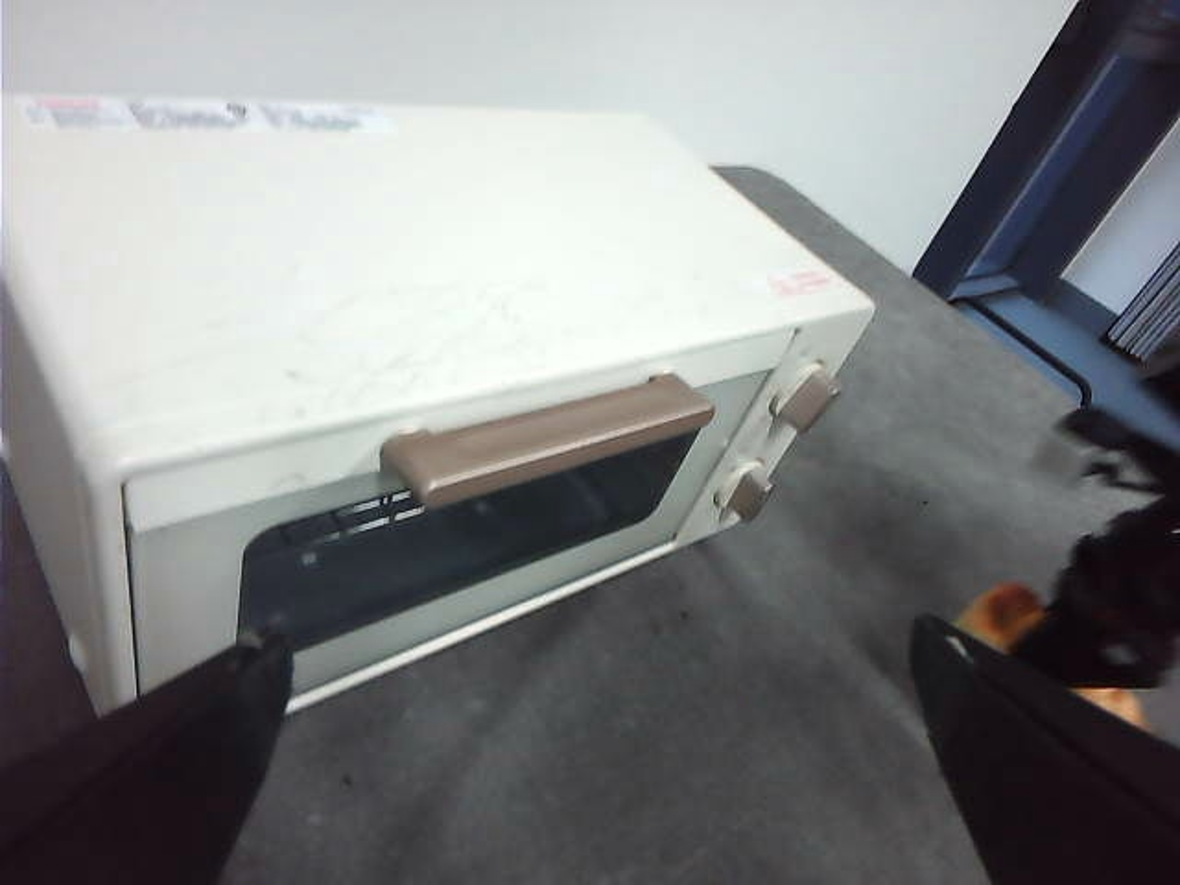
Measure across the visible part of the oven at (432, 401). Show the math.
Actual size ~ 27.3 cm
Endpoints: (424, 655), (443, 110)
Size in the image = sqrt((443 - 424)**2 + (655 - 110)**2) = 545 px
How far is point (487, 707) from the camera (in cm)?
42.6
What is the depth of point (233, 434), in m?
0.235
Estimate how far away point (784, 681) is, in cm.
50.0
